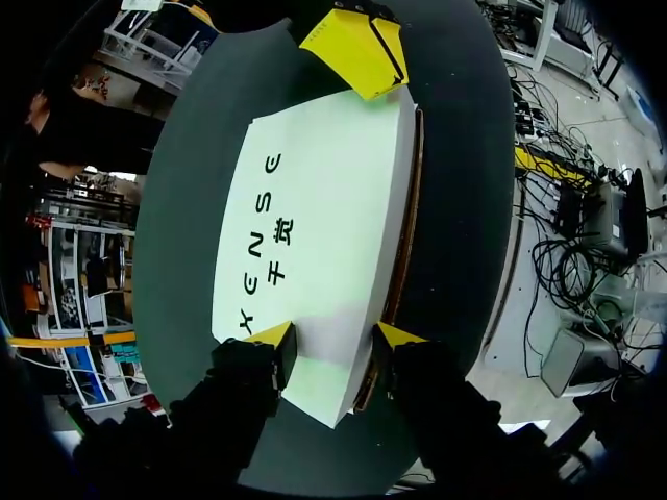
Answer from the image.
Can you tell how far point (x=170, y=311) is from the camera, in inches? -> Approx. 11.0 inches.
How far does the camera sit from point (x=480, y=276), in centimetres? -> Approx. 12.4 centimetres.
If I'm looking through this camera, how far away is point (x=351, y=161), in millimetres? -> Approx. 100 millimetres.
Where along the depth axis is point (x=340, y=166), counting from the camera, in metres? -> Approx. 0.103 metres.
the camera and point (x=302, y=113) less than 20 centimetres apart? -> Yes.
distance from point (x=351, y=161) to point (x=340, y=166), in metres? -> Approx. 0.006 metres.
